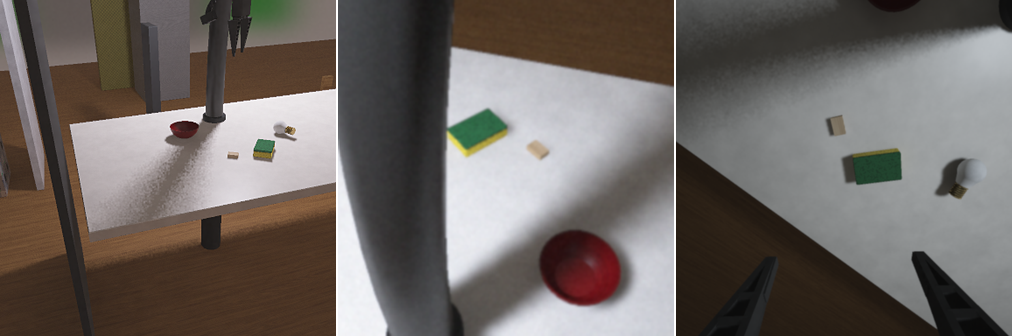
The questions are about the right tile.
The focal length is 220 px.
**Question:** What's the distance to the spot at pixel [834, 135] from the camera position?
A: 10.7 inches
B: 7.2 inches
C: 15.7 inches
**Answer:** C

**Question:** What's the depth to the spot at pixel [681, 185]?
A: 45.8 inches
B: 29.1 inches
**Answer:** A

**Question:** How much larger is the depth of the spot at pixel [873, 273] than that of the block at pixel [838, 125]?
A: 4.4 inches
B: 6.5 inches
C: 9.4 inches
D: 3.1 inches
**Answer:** B

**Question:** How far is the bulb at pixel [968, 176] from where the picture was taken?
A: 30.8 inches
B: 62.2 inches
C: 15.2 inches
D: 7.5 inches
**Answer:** C

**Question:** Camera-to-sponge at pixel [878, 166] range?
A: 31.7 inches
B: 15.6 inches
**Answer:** B

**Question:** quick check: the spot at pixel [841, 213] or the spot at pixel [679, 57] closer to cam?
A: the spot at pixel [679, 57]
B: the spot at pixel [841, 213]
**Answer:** A

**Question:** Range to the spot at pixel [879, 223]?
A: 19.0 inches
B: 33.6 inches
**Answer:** A

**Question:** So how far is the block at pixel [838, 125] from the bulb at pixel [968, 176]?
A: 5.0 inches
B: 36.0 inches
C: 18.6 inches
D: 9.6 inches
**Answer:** D

